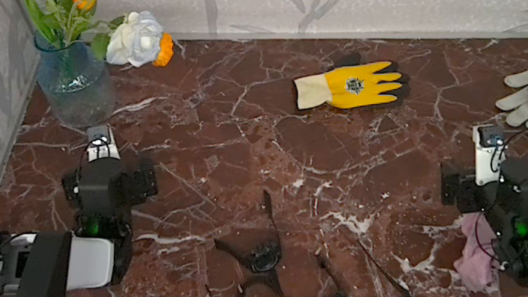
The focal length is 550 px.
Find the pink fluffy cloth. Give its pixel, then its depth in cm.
(477, 264), 84.8 cm
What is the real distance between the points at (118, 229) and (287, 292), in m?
0.297
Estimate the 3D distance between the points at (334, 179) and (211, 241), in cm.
24.7
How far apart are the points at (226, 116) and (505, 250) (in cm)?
57.1
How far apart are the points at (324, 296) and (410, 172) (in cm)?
28.4
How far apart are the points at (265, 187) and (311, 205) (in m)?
0.090
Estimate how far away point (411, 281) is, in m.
0.888
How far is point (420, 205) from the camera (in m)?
0.975
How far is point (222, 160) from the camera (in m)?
1.032
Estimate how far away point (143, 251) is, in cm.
91.7
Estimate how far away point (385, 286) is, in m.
0.880
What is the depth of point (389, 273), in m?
0.892
